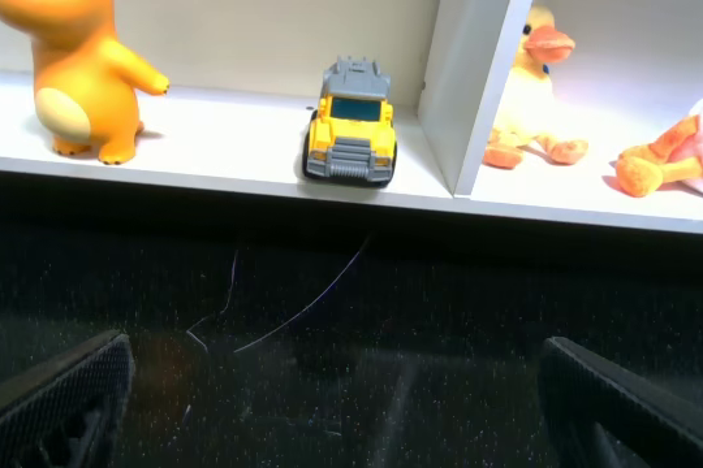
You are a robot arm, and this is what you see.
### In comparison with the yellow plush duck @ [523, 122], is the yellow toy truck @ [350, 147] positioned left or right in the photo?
Left.

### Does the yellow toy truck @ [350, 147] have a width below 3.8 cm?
No.

